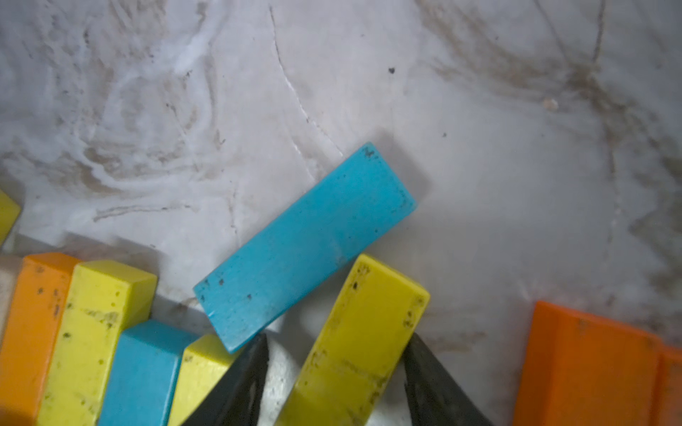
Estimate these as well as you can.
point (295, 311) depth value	10.5 cm
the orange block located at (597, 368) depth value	7.7 cm
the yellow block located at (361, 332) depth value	8.3 cm
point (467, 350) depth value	9.4 cm
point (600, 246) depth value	9.0 cm
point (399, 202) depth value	8.6 cm
